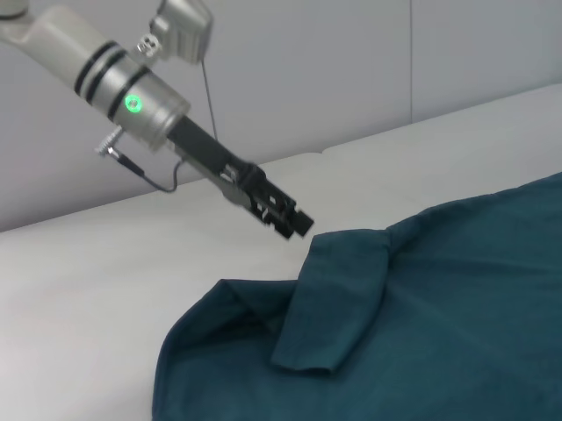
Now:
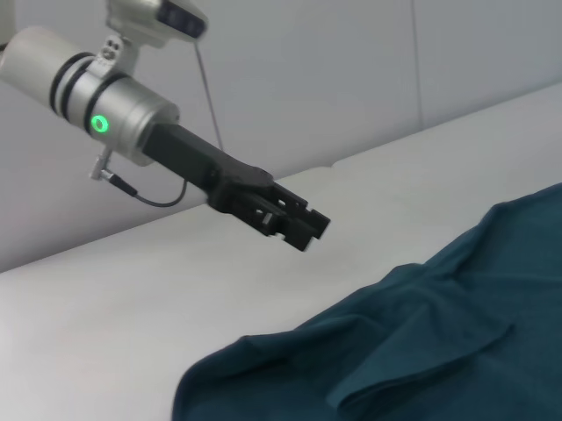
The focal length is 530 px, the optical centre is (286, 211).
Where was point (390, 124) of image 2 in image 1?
[380, 116]
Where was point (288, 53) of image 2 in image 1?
[285, 38]
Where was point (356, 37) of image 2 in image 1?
[353, 26]
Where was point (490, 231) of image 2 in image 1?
[472, 219]
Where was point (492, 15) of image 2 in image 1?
[485, 16]
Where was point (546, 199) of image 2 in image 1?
[527, 193]
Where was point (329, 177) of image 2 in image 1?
[319, 163]
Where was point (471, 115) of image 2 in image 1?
[460, 113]
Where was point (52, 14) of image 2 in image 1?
out of view
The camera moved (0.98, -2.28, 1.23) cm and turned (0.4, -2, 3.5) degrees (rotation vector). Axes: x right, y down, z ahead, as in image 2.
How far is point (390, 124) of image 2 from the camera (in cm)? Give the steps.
Match in image 1: (380, 116)
Lens distortion: small
Corrected for the turn = (380, 116) rotated by (-0.4, 2, -3.5) degrees = (393, 113)
Shift in y = 113 − 124 = -11 px
Pixels from centre = 113 − 211 = -98 px
Depth = (focal length × move down − pixels from centre × move ahead) ÷ shift = (530 × (-2.28) − (-98) × 1.23) ÷ (-11) = (-1208.4 − (-120.54)) ÷ (-11) = -1087.86 ÷ (-11) = 98.9 cm
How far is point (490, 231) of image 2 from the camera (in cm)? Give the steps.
Match in image 1: (472, 219)
Lens distortion: small
Corrected for the turn = (472, 219) rotated by (-0.4, 2, -3.5) degrees = (493, 211)
Shift in y = 211 − 231 = -20 px
Pixels from centre = 211 − 211 = 0 px
Depth = (focal length × move down − pixels from centre × move ahead) ÷ shift = (530 × (-2.28) − 0 × 1.23) ÷ (-20) = (-1208.4 − 0) ÷ (-20) = -1208.4 ÷ (-20) = 60.4 cm
